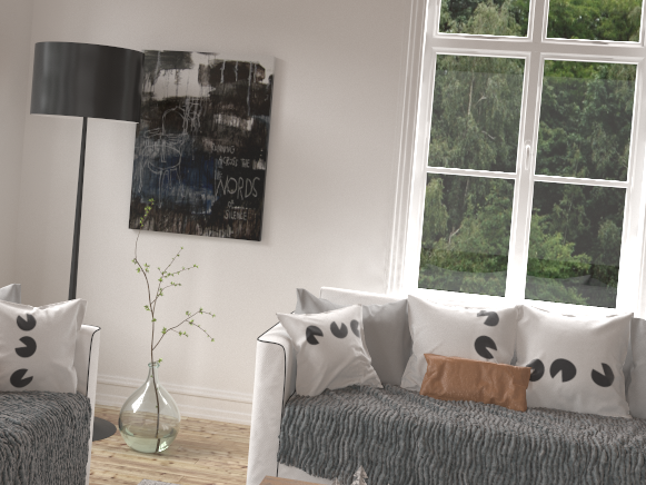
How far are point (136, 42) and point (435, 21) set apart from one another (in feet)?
4.92

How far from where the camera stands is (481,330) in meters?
4.03

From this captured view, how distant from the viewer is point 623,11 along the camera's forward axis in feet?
15.5

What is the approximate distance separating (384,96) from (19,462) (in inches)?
99.3

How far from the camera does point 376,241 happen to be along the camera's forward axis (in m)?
4.78

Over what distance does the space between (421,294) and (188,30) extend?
1.75 metres

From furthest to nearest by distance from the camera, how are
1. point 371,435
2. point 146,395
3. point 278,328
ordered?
point 146,395 → point 278,328 → point 371,435

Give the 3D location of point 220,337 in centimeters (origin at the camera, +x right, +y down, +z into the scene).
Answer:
(-51, 47, 493)

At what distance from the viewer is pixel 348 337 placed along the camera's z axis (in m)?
3.92

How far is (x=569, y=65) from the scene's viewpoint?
479 cm

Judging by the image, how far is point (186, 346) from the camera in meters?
4.96

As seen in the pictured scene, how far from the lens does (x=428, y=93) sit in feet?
16.0

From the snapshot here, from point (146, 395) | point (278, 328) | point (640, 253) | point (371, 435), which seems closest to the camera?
point (371, 435)

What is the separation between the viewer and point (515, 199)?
15.9 ft

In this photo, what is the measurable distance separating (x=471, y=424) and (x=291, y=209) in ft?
5.23

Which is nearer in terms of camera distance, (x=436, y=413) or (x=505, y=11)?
(x=436, y=413)

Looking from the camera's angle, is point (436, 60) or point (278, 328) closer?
point (278, 328)

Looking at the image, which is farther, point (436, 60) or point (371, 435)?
point (436, 60)

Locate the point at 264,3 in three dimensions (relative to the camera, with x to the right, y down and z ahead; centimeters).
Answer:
(-29, -117, 478)

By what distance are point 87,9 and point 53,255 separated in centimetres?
128

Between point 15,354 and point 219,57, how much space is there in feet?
6.55

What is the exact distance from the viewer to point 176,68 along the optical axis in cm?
483

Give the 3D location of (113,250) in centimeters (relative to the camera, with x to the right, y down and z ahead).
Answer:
(-107, 4, 498)
